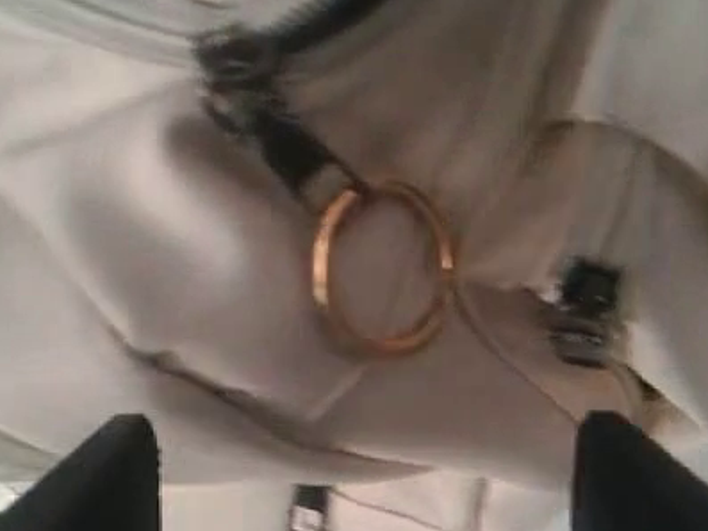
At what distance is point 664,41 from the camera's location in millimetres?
160

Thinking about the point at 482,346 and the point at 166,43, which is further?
the point at 482,346

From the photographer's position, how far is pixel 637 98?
15.4cm

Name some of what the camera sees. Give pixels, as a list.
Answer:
- ring (380, 266)

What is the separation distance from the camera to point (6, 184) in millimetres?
142

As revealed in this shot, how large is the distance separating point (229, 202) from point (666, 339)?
90mm

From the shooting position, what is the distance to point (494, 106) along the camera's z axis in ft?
0.507

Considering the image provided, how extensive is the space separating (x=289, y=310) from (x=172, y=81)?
38 millimetres

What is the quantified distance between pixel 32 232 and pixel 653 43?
0.370 feet

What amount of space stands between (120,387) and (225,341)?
16 mm

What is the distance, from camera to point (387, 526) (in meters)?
0.241

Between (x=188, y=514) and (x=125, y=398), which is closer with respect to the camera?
(x=125, y=398)

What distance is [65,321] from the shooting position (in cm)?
12.9

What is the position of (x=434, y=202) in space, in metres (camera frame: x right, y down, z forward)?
(0.013, -0.011, 0.145)

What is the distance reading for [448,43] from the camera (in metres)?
0.148

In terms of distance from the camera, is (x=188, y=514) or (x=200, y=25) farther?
(x=188, y=514)

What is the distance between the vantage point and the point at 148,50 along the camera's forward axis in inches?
4.98

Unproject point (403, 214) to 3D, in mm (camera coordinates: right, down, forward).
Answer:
(8, -8, 142)
